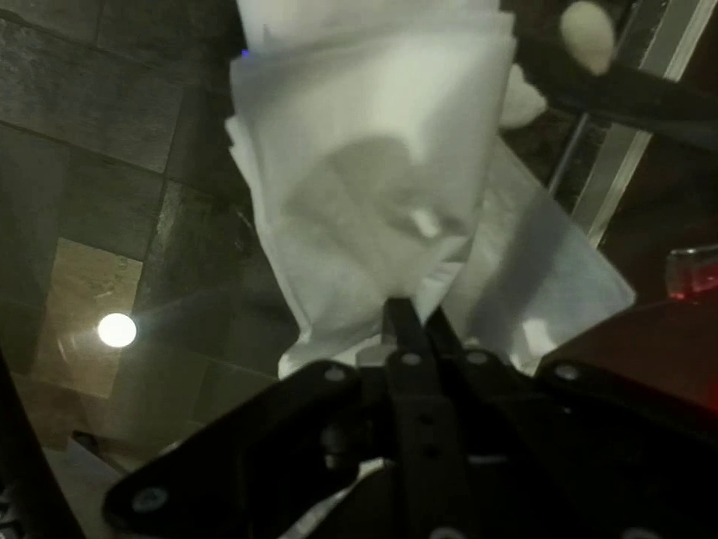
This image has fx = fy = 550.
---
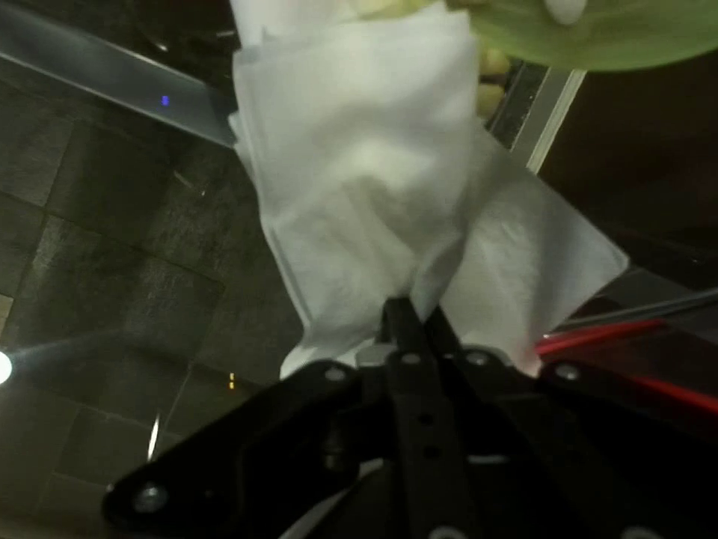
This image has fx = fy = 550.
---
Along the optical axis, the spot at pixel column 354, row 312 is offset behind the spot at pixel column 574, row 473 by 3.2 inches.
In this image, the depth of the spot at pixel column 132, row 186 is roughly 33.7 inches.
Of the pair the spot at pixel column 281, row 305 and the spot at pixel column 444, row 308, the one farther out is the spot at pixel column 281, row 305.
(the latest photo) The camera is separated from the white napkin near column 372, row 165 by 6.3 inches.
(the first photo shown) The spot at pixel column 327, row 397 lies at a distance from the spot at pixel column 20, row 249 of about 39.5 inches.
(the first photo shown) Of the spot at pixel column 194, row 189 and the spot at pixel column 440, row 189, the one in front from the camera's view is the spot at pixel column 440, row 189.
